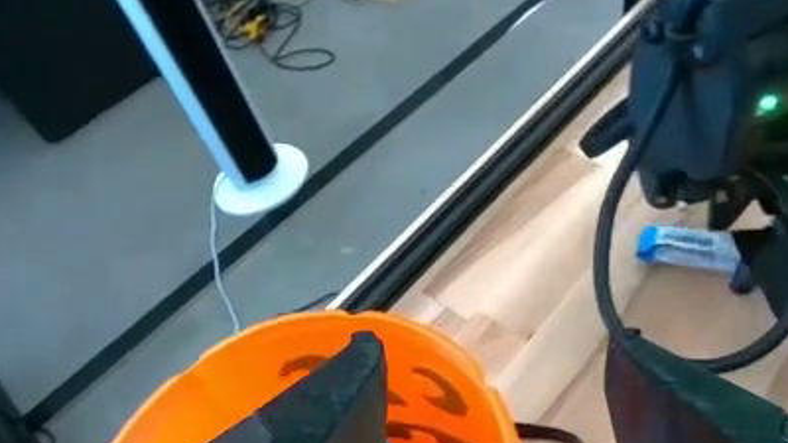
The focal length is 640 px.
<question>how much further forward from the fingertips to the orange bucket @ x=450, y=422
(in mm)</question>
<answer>169 mm</answer>
